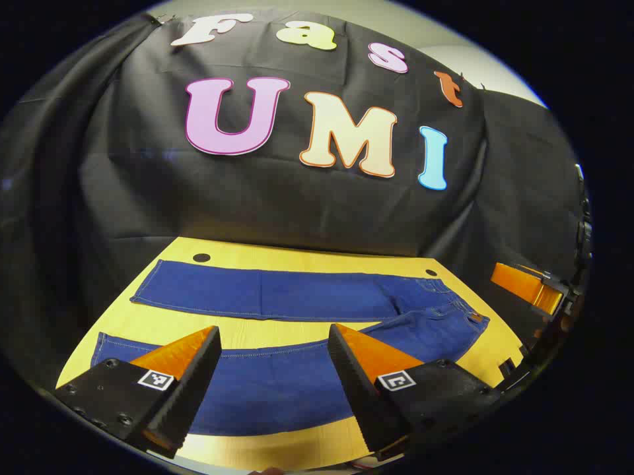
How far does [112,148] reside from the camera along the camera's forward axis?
392 mm

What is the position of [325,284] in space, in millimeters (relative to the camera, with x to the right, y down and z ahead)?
(25, 132, 522)

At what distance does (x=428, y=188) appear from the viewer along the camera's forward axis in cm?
71.9

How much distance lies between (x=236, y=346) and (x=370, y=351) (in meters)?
0.28

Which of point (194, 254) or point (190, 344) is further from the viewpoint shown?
point (194, 254)

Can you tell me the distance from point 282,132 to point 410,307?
0.64m

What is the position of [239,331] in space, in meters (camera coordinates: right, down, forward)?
(-0.131, 0.191, 0.322)

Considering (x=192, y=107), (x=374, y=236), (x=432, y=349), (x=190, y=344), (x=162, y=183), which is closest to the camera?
(x=190, y=344)

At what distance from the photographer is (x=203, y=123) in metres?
0.46

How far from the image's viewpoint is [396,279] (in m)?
0.62

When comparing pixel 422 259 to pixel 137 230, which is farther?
pixel 422 259

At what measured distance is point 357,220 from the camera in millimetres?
713

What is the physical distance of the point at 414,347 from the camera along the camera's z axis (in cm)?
35.1

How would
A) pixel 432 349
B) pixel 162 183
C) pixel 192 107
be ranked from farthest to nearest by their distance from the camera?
pixel 162 183 > pixel 192 107 > pixel 432 349

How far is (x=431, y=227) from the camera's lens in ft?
2.65

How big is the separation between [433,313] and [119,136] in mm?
1145

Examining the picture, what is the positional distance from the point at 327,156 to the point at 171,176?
19.26 inches

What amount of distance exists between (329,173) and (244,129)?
29.3 centimetres

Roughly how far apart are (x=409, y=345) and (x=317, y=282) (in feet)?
0.93

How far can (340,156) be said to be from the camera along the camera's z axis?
604mm

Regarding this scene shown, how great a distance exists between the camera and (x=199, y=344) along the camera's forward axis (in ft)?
0.31

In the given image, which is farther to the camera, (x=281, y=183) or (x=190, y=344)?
(x=281, y=183)

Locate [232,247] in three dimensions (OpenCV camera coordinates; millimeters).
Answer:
(-271, 37, 639)
